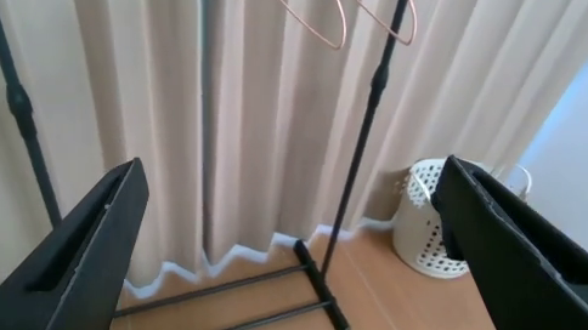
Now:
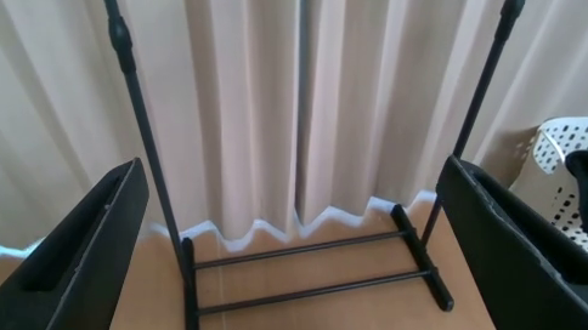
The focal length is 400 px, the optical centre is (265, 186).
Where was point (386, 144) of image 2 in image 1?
[286, 186]
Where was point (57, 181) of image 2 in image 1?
out of view
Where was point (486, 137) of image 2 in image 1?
[370, 176]
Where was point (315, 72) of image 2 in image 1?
[217, 127]
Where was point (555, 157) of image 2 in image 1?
[424, 192]
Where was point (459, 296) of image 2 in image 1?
[355, 323]
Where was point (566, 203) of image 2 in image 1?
[434, 233]
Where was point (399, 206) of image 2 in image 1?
[300, 241]
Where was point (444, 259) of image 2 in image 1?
[342, 288]
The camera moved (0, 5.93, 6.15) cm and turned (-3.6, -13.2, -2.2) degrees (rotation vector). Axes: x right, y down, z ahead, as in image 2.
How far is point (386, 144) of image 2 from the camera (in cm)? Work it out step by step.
Same point in image 1: (286, 186)
Lens distortion: small
With the camera's turn undone = (286, 186) rotated by (3.6, 13.2, 2.2) degrees = (382, 163)
Disparity in y = 163 - 144 = 19 px
Pixels from centre = 163 - 186 = -23 px
Depth = (focal length × move down - pixels from centre × move ahead) / disparity = (400 × 5.93 - (-23) × 6.15) / 19 = (2372 - (-141.45)) / 19 = 2513.45 / 19 = 132.3 cm
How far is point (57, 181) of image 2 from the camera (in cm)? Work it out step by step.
Same point in image 1: out of view, so can't triangulate
Depth by eye ≈ 119.4 cm
